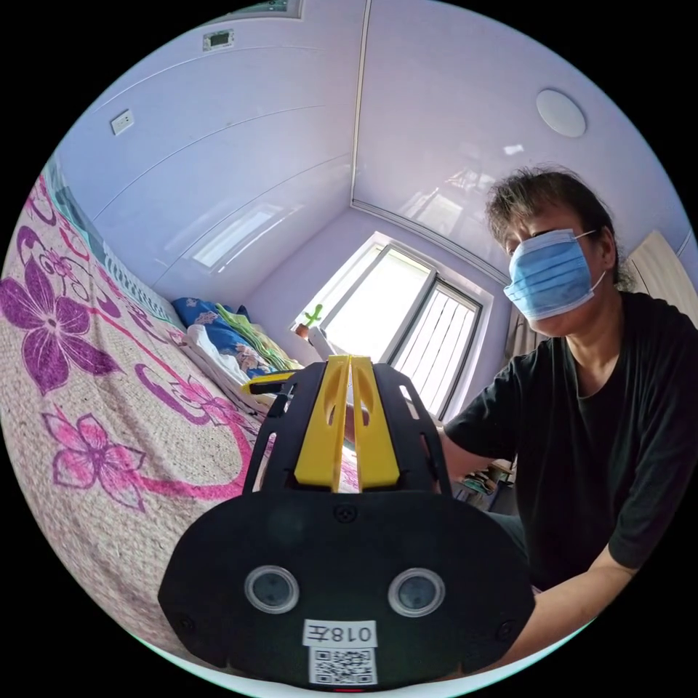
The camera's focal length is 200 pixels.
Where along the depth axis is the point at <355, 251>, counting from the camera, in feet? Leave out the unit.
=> 8.1
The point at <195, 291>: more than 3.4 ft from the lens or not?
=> Yep
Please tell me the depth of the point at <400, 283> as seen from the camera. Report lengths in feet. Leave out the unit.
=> 8.2
